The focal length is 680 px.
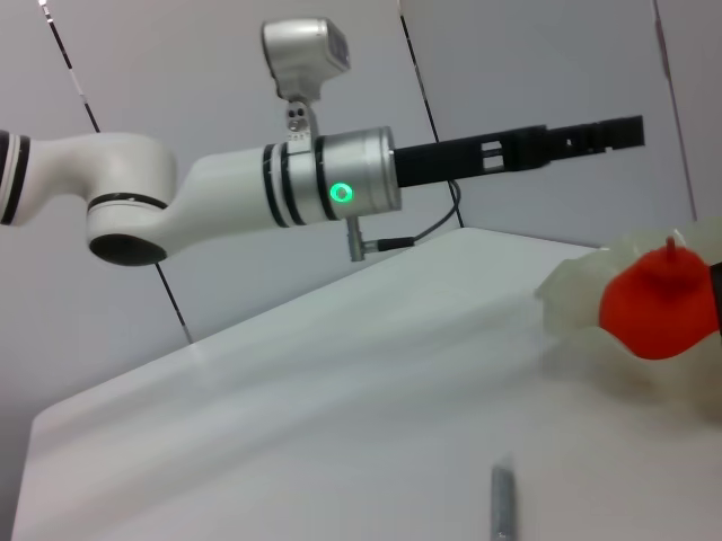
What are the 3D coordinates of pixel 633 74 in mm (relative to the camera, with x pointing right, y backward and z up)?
(225, -587, 168)

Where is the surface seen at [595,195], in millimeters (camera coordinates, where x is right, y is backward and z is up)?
(228, -693, 77)

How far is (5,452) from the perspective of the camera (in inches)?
31.80

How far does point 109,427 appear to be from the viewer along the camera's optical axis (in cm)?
67.1

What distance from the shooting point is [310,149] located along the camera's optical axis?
16.59 inches

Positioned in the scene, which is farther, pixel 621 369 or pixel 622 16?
pixel 622 16

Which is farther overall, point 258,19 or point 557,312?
point 258,19

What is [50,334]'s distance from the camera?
802mm

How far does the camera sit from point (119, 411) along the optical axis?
2.297 ft

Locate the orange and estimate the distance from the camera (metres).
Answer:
(660, 304), 0.449 metres

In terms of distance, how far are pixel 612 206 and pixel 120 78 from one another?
0.552 meters

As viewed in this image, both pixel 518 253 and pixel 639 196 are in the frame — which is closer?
pixel 639 196

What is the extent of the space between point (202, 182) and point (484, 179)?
1.654 feet

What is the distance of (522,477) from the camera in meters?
0.401

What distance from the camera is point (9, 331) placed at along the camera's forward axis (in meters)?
0.786

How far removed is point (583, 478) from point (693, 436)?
0.221 ft

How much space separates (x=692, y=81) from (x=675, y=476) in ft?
1.062

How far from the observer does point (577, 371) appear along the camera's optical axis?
496 mm
